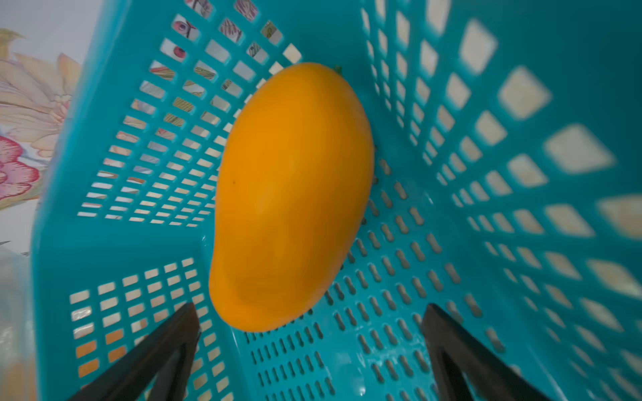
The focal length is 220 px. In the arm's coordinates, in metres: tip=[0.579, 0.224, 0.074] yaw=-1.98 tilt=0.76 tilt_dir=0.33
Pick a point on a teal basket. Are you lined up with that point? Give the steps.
Teal basket: pixel (138, 242)
Going straight down, the gripper lands at: (357, 287)
Gap right in the image ≈ -0.162 m
Gap up in the image ≈ 0.018 m
Image right, in the arm's axes = (cos(yaw), sin(yaw)) = (cos(-1.98), sin(-1.98)) = (-0.398, -0.917)
Image up, in the arm's axes = (-sin(yaw), cos(yaw)) = (0.917, -0.398)
Move = gap right · image right + gap up · image up = -0.162 · (-0.398, -0.917) + 0.018 · (0.917, -0.398) = (0.081, 0.141) m
Target = tip + move = (0.579, 0.224) + (0.081, 0.141) = (0.660, 0.365) m
Length of the move = √(0.081² + 0.141²) = 0.163 m
Lined up (within 0.02 m)? 0.163 ≥ 0.02, so no
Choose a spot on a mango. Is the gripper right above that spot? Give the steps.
Mango: pixel (291, 194)
Going straight down, the gripper lands at: (357, 287)
Gap right in the image ≈ -0.001 m
Gap up in the image ≈ 0.050 m
Image right, in the arm's axes = (cos(yaw), sin(yaw)) = (cos(-1.98), sin(-1.98)) = (-0.398, -0.917)
Image up, in the arm's axes = (-sin(yaw), cos(yaw)) = (0.917, -0.398)
Move = gap right · image right + gap up · image up = -0.001 · (-0.398, -0.917) + 0.050 · (0.917, -0.398) = (0.046, -0.019) m
Target = tip + move = (0.579, 0.224) + (0.046, -0.019) = (0.625, 0.205) m
Length of the move = √(0.046² + (-0.019)²) = 0.050 m
Lined up (within 0.02 m)? 0.050 ≥ 0.02, so no
